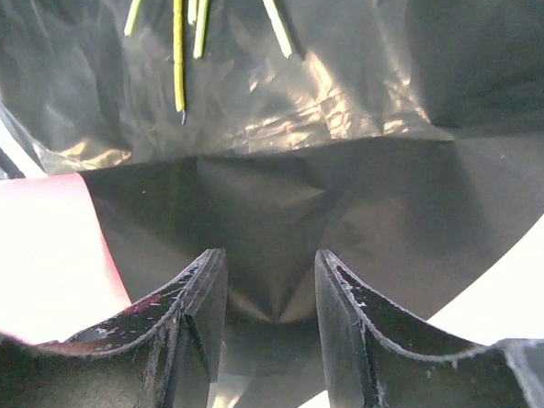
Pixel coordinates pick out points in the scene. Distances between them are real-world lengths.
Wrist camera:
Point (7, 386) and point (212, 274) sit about 3.2 inches from each other.
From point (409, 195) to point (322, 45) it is 3.8 inches.
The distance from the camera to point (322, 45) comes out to 8.7 inches.
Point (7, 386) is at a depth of 1.3 inches.
